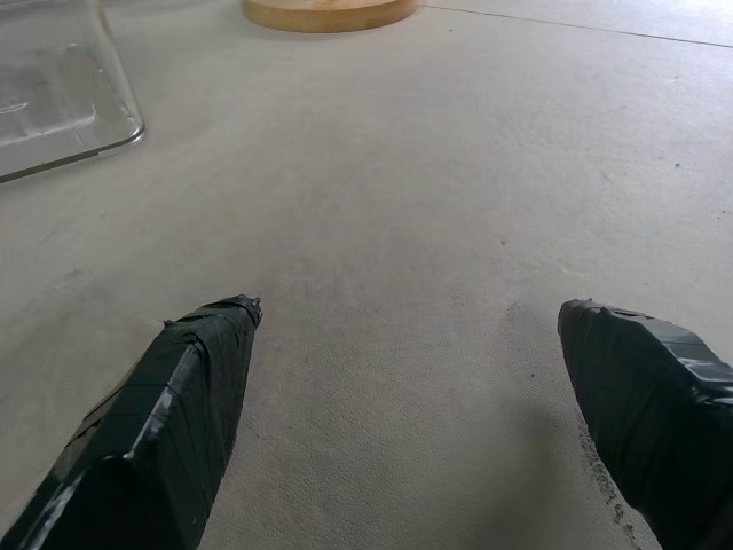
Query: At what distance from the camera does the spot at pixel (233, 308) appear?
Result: 8.9cm
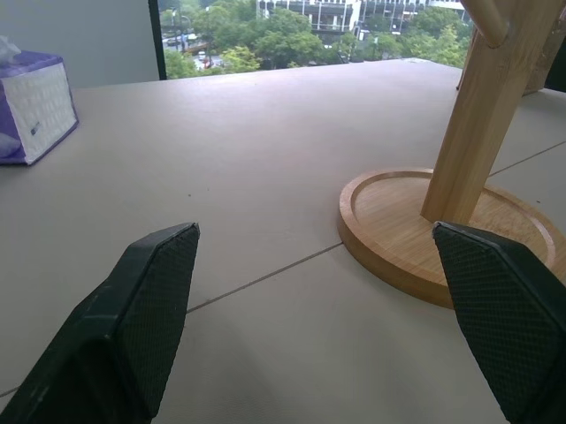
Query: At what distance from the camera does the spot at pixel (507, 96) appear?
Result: 17.3cm
